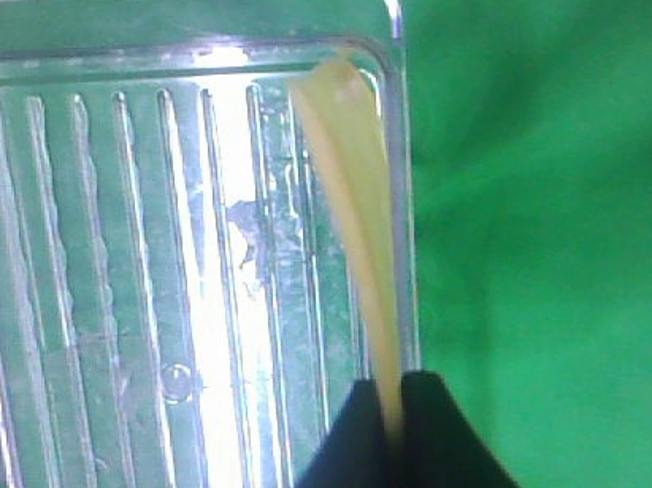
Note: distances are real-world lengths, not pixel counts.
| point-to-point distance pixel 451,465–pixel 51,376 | 15.8 centimetres |
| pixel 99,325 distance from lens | 21.5 centimetres |
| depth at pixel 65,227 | 20.9 centimetres |
